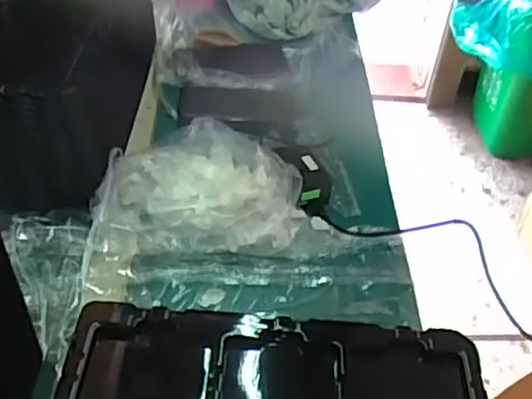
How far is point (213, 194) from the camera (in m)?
0.68
